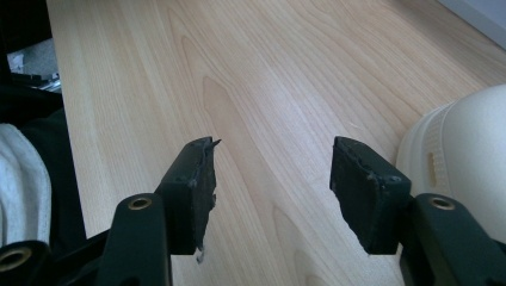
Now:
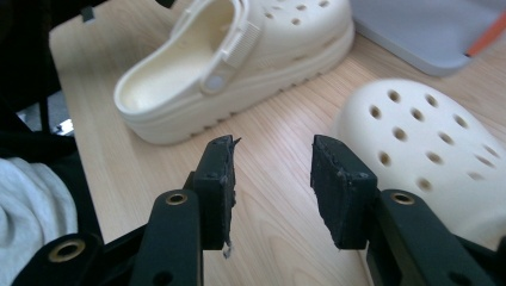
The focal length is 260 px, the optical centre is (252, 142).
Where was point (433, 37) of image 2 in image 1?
out of view
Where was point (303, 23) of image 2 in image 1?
out of view
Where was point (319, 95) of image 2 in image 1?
[385, 87]
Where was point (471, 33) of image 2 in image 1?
out of view
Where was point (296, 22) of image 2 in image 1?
out of view
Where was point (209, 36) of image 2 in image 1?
out of view
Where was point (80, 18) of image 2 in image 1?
out of view
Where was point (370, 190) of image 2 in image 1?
on the gripper
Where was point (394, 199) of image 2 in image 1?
on the gripper
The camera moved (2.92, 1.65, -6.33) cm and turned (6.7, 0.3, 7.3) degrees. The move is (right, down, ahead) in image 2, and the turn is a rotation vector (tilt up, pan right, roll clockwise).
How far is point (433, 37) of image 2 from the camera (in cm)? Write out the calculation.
Match in image 1: out of view, so can't triangulate
Depth ≈ 27.1 cm
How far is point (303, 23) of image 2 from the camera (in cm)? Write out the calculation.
Match in image 1: out of view, so can't triangulate
Depth ≈ 24.0 cm
